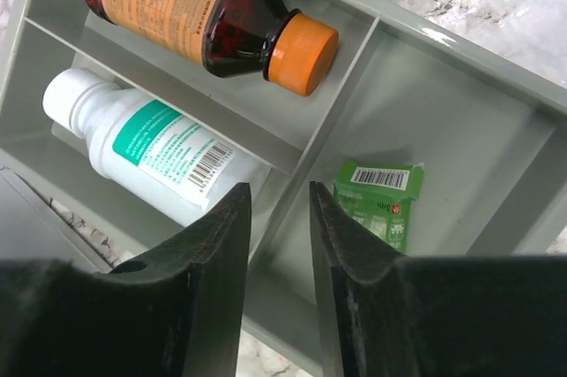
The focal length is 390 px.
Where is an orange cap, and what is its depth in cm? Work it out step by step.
Pixel: (305, 51)
Edges: (287, 88), (318, 21)
Size in the image = √((318 - 287)² + (88 - 21)²) = 74 px
True size ≈ 2.7 cm
Depth = focal length · true size / size in the image = 390 · 2.7 / 74 = 14.2 cm
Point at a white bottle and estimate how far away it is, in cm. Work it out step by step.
Pixel: (144, 146)
Edges: (124, 186), (171, 109)
Size in the image = √((171 - 124)² + (186 - 109)²) = 90 px
True size ≈ 3.8 cm
Depth = focal length · true size / size in the image = 390 · 3.8 / 90 = 16.5 cm
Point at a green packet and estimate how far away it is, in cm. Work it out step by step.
Pixel: (376, 194)
Edges: (334, 188), (409, 207)
Size in the image = √((409 - 334)² + (207 - 188)²) = 77 px
True size ≈ 3.0 cm
Depth = focal length · true size / size in the image = 390 · 3.0 / 77 = 15.2 cm
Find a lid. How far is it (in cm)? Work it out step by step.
Pixel: (66, 89)
Edges: (59, 123), (85, 69)
Size in the image = √((85 - 59)² + (123 - 69)²) = 60 px
True size ≈ 2.6 cm
Depth = focal length · true size / size in the image = 390 · 2.6 / 60 = 16.9 cm
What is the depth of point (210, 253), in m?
0.083
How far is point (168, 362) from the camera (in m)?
0.061
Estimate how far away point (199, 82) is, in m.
0.193
